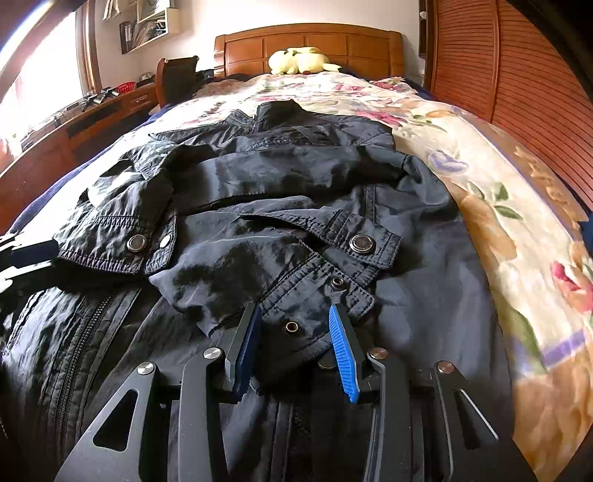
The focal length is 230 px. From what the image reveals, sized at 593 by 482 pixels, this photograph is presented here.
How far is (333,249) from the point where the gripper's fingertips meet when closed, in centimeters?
4.5

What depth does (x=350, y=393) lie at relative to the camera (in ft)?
0.213

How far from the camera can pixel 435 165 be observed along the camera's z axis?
273mm

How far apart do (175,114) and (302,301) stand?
105.3 cm

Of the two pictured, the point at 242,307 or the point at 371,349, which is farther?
the point at 242,307

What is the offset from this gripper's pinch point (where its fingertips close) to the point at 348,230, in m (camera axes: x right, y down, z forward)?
(0.033, -0.050, 0.013)

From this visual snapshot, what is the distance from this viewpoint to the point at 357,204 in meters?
0.176

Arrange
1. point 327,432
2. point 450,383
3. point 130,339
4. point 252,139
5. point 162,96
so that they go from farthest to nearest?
point 162,96, point 252,139, point 130,339, point 327,432, point 450,383

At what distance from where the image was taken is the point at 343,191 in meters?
0.197

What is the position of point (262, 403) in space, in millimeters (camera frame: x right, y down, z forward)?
(-14, 67, 84)

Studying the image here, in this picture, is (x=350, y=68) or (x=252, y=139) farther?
(x=350, y=68)

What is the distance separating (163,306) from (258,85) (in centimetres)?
133.9

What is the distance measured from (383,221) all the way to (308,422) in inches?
5.37

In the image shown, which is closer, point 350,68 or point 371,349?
point 371,349

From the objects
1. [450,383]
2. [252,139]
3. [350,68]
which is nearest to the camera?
[450,383]

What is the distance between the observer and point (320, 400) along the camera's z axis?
85 millimetres

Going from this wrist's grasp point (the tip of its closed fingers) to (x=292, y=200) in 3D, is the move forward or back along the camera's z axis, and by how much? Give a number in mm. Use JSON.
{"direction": "forward", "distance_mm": 46}

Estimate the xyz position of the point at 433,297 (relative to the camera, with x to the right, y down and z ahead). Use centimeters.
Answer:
(7.5, 2.5, 10.5)

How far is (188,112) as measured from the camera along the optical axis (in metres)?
0.729

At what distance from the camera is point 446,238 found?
136 mm

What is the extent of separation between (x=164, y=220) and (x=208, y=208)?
0.038 metres

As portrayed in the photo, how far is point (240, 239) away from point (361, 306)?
79 mm

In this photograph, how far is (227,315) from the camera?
108 mm

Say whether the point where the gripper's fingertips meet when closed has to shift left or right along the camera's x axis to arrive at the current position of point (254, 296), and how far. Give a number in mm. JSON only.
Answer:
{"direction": "left", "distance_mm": 22}

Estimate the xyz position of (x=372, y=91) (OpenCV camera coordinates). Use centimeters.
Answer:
(33.5, -68.4, 75.0)

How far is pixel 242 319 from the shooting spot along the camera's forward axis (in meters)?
0.094

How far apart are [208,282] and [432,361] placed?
0.395ft
